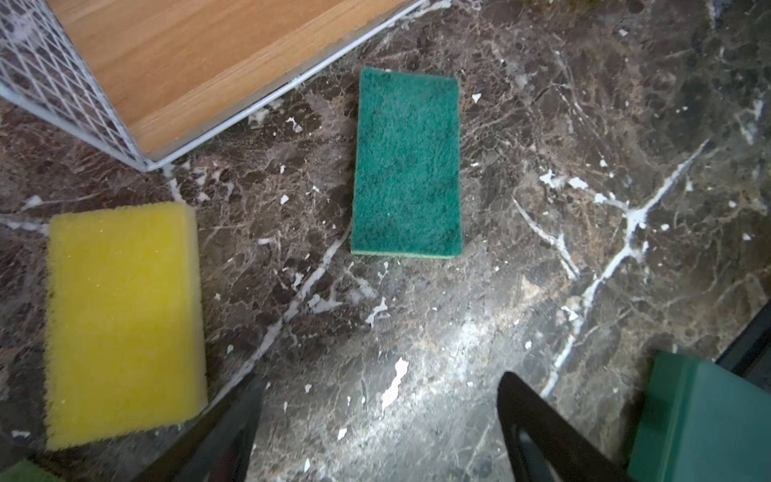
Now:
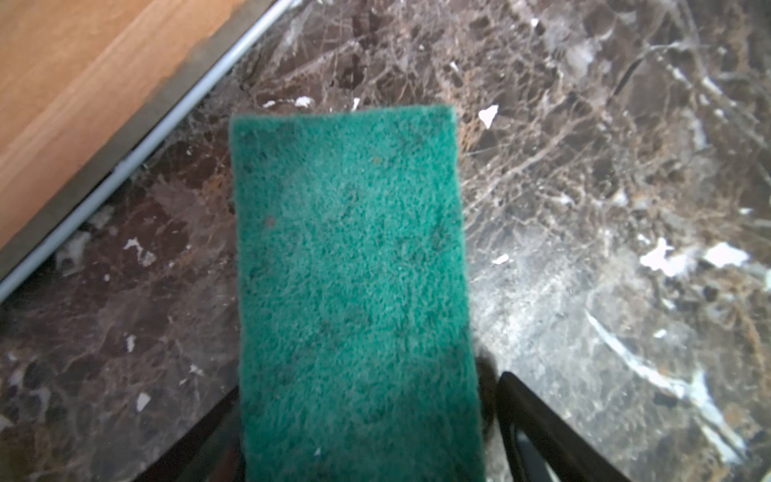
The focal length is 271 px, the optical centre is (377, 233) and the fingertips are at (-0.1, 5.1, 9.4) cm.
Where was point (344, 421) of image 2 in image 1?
[401, 203]
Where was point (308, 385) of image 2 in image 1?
[386, 185]
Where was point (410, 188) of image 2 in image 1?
[438, 110]
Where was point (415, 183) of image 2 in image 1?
[440, 108]
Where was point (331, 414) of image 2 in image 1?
[395, 200]
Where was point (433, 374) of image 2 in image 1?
[442, 188]
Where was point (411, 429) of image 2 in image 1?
[431, 210]
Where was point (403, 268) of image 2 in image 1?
[432, 142]
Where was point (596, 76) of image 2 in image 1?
[527, 91]
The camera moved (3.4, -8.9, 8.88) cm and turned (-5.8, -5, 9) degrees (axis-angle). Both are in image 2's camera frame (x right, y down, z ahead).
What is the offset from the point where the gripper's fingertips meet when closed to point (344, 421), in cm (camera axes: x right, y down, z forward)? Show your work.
Match in image 1: (401, 203)
Lens distortion: small
With the camera's turn undone = (401, 203) rotated by (5.8, 5, -9) degrees = (418, 169)
Disparity in y = 169 - 421 = -252 px
Pixels from centre = 169 - 233 = -64 px
Depth = (focal length * move down - pixels from centre * move ahead) / disparity = (271 * (-8.9) - (-64) * 8.88) / (-252) = (-2411.9 - (-568.32)) / (-252) = -1843.58 / (-252) = 7.3 cm
Right of the camera: about -0.9 cm
Down from the camera: about 4.7 cm
Offset = (right, down, depth) - fingertips = (-0.9, 4.7, 7.3) - (-0.1, 5.1, 9.4) = (-0.8, -0.4, -2.1) cm
Between the fingers? maybe
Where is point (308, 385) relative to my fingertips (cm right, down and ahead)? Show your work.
Match in image 1: (386, 185)
Lens distortion: small
With the camera's turn undone = (386, 185) rotated by (5.8, 5, -9) degrees = (400, 153)
Disparity in y = 153 - 385 = -232 px
Pixels from centre = 153 - 233 = -80 px
Depth = (focal length * move down - pixels from centre * move ahead) / disparity = (271 * (-8.9) - (-80) * 8.88) / (-232) = (-2411.9 - (-710.4)) / (-232) = -1701.5 / (-232) = 7.3 cm
Right of the camera: about -1.9 cm
Down from the camera: about 3.9 cm
Offset = (right, down, depth) - fingertips = (-1.9, 3.9, 7.3) - (-0.1, 5.1, 9.4) = (-1.8, -1.2, -2.1) cm
Between the fingers? no
